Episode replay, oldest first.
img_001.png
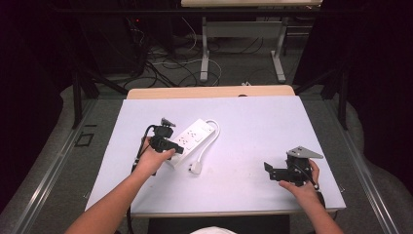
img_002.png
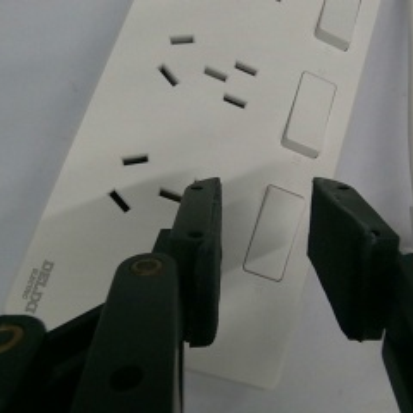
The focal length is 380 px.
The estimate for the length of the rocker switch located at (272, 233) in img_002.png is 0.028 metres.
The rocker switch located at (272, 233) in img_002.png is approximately 0.013 metres in width.
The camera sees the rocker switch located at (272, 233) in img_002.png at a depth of 0.123 metres.
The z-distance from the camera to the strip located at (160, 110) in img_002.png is 0.120 metres.
